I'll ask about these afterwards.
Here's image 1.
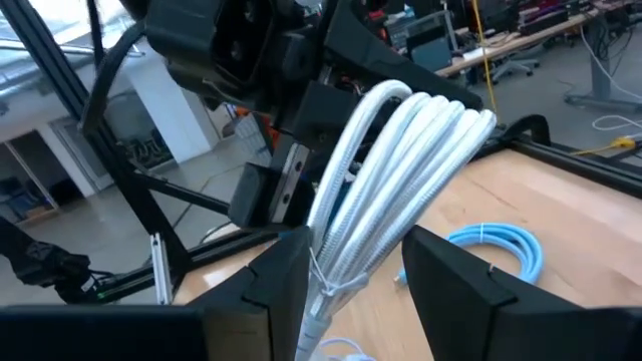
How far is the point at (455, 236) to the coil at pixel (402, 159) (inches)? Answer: Best guess: 15.4 inches.
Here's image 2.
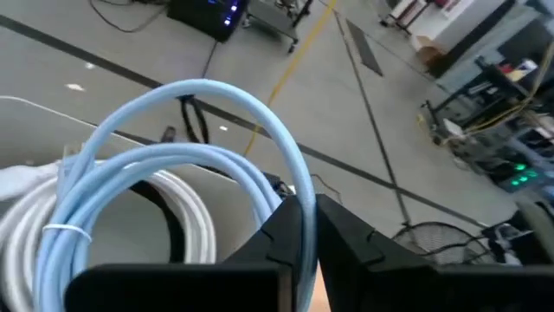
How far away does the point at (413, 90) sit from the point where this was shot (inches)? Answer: 159.1 inches or so.
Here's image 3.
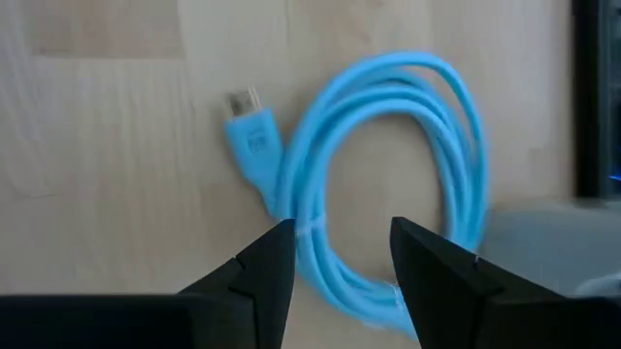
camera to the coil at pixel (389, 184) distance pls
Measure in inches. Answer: The coil at pixel (389, 184) sits about 6.6 inches away.
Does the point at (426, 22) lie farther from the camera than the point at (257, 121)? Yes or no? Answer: yes
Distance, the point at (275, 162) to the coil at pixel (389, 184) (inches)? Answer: About 2.9 inches.
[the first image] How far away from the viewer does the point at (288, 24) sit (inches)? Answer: Approximately 6.4 inches.
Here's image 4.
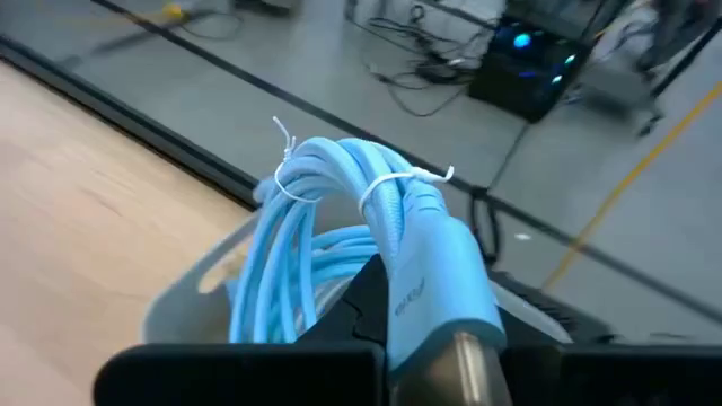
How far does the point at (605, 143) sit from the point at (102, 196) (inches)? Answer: Around 94.2 inches.
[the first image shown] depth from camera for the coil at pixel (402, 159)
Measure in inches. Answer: Approximately 4.0 inches.
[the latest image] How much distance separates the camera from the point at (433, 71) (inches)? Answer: It's roughly 87.7 inches from the lens.
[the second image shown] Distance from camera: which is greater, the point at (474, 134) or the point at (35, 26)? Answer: The point at (474, 134) is the farther one.
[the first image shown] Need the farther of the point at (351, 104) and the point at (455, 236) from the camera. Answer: That's the point at (455, 236).
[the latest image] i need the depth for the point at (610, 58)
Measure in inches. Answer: It's 93.0 inches away.
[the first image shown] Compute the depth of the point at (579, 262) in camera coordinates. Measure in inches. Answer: 14.0 inches or so.
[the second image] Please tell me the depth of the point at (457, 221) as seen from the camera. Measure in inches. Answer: Somewhere near 96.8 inches.
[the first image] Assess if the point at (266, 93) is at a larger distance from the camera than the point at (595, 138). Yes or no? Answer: no
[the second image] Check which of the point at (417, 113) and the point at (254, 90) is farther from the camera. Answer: The point at (417, 113) is farther.
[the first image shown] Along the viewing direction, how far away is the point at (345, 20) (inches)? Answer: I'd estimate 6.0 inches.
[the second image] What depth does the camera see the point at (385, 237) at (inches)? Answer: Its depth is about 2.7 inches.
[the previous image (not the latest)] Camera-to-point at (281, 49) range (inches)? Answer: Approximately 5.5 inches.
